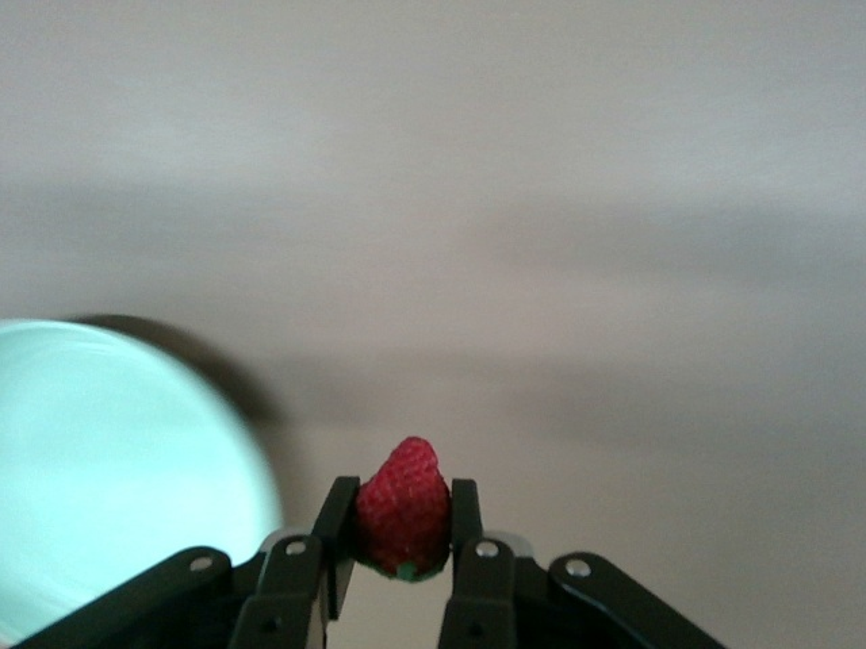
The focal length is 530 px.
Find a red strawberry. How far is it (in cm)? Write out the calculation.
Pixel: (403, 503)
Opposite edges: (403, 441), (403, 579)
Apparent size = 579 - 441 = 138 px
Real size ≈ 3.6 cm
Distance from the camera = focal length · real size / apparent size = 530 · 3.6 / 138 = 13.8 cm
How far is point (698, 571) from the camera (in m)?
0.276
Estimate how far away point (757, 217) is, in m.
0.231
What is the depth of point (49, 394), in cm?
27.3
